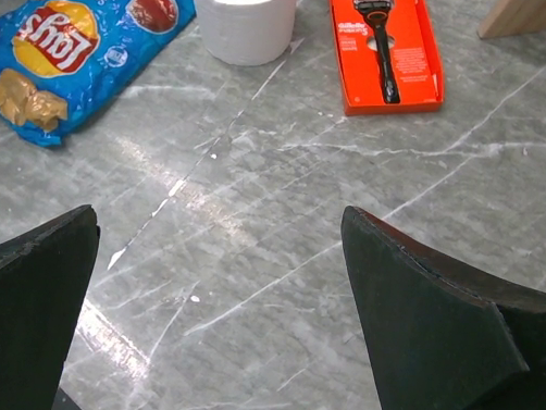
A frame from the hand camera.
A hand reaching in from which edge of the photo is less likely to knock the blue chip bag @ (x=73, y=25), right or left?
A: right
B: left
-> A
Which half of the picture would contain the part of the orange razor box @ (x=385, y=38), right or left, after a flip that keeps the left and right edges where they are?
A: left
B: right
-> B
